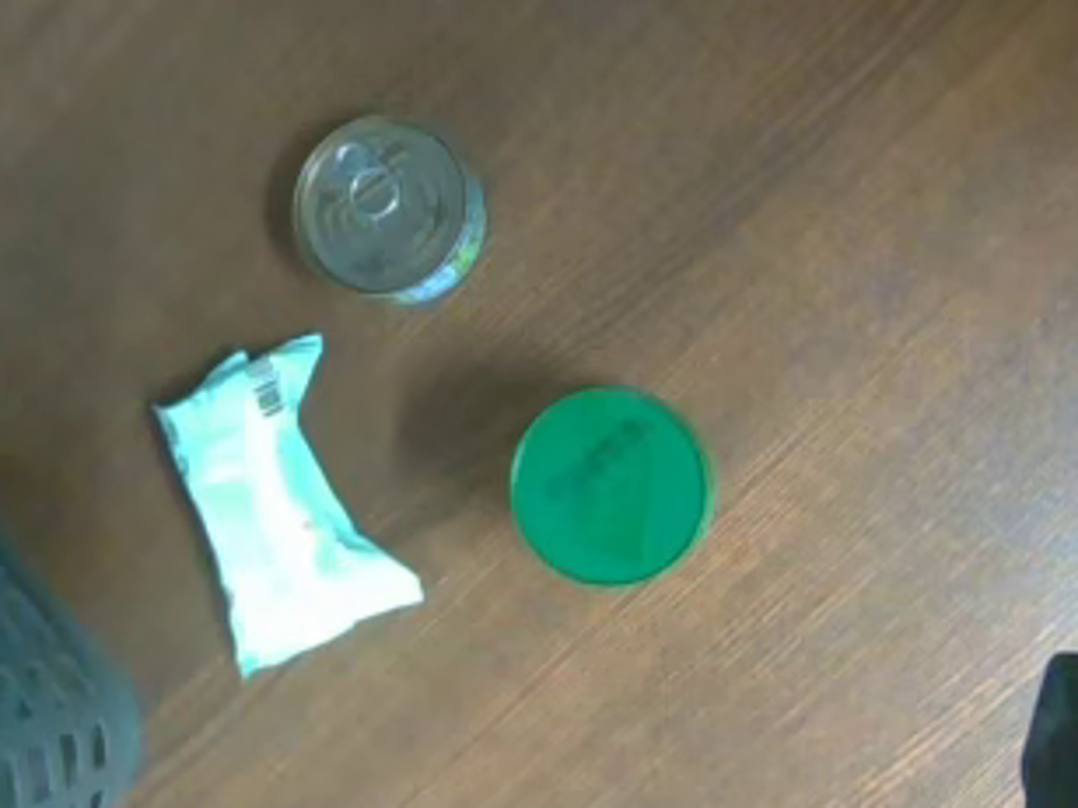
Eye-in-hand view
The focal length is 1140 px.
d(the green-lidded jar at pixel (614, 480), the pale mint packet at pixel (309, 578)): 14.4 cm
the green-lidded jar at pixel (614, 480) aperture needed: 6.7 cm
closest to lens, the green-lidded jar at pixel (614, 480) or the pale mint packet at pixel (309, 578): the green-lidded jar
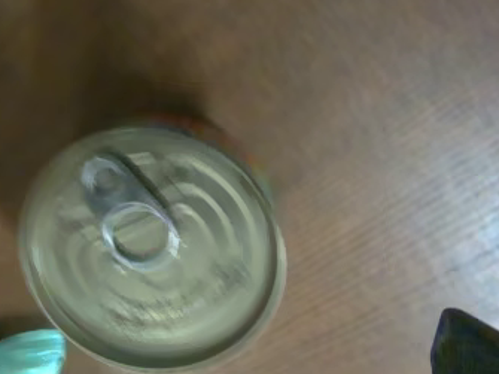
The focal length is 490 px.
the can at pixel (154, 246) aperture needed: 7.4 cm
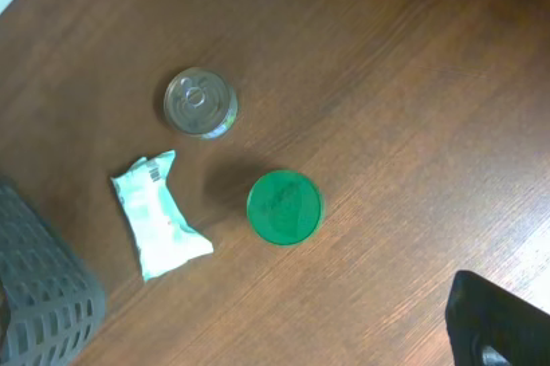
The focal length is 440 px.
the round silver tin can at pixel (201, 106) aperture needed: 8.1 cm
